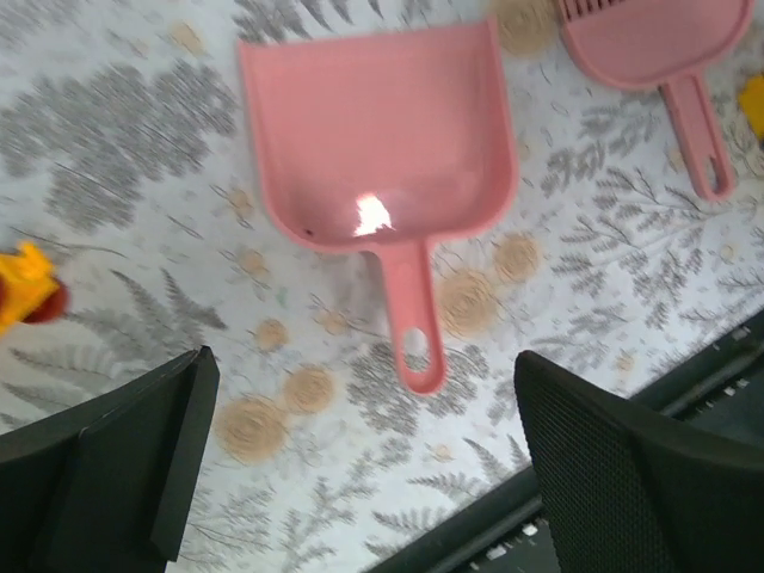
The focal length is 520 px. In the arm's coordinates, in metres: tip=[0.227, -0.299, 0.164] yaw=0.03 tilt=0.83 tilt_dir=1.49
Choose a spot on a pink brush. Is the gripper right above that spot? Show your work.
Pink brush: pixel (644, 44)
Spot straight below the gripper: (336, 311)
Gap right in the image ≈ 0.187 m
Gap up in the image ≈ 0.160 m
Image right, in the arm's axes = (cos(yaw), sin(yaw)) = (cos(0.03), sin(0.03)) = (1.000, 0.030)
Image up, in the arm's axes = (-sin(yaw), cos(yaw)) = (-0.030, 1.000)
Move = gap right × image right + gap up × image up = 0.187 × (1.000, 0.030) + 0.160 × (-0.030, 1.000) = (0.182, 0.166) m
Target = tip + move = (0.227, -0.299) + (0.182, 0.166) = (0.409, -0.133) m
Length of the move = √(0.182² + 0.166²) = 0.246 m
Lined up (within 0.02 m)? 0.246 ≥ 0.02, so no
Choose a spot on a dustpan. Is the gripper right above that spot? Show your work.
Dustpan: pixel (383, 140)
Spot straight below the gripper: (336, 311)
Gap right in the image ≈ 0.028 m
Gap up in the image ≈ 0.099 m
Image right, in the arm's axes = (cos(yaw), sin(yaw)) = (cos(0.03), sin(0.03)) = (1.000, 0.030)
Image up, in the arm's axes = (-sin(yaw), cos(yaw)) = (-0.030, 1.000)
Move = gap right × image right + gap up × image up = 0.028 × (1.000, 0.030) + 0.099 × (-0.030, 1.000) = (0.025, 0.100) m
Target = tip + move = (0.227, -0.299) + (0.025, 0.100) = (0.252, -0.199) m
Length of the move = √(0.025² + 0.100²) = 0.103 m
Lined up (within 0.02 m)? 0.103 ≥ 0.02, so no
